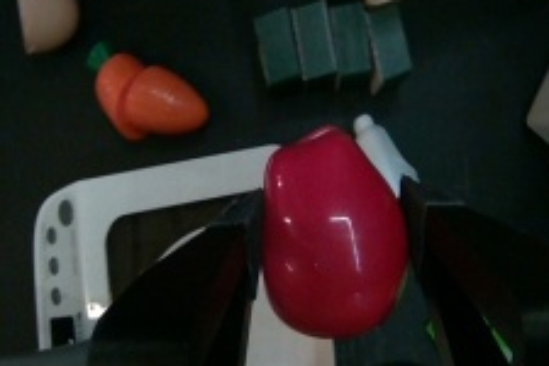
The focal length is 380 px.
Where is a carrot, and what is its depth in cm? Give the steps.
Pixel: (140, 101)
Edge pixels: (97, 84), (201, 125)
Size in the image = √((201 - 97)² + (125 - 84)²) = 112 px
Physical size ≈ 7.0 cm
Distance = focal length · physical size / size in the image = 380 · 7.0 / 112 = 23.8 cm
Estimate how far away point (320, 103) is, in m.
0.278
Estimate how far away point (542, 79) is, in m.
0.281
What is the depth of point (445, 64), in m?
0.281
